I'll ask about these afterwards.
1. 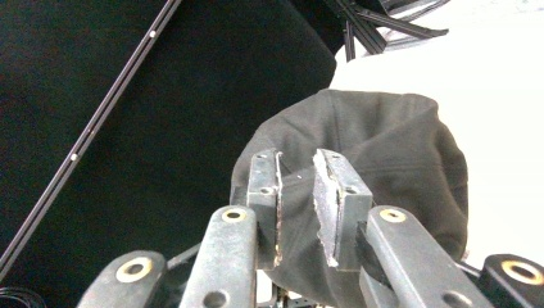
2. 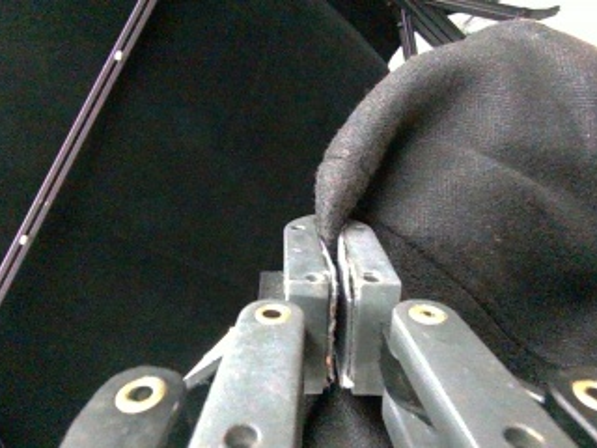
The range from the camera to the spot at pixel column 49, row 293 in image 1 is 108.7 cm.
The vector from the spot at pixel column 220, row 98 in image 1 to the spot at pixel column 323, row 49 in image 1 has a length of 63.7 cm.
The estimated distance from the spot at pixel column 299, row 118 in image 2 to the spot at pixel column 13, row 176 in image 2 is 84.3 cm.
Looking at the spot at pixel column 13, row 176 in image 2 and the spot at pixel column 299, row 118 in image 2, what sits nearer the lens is the spot at pixel column 13, row 176 in image 2.
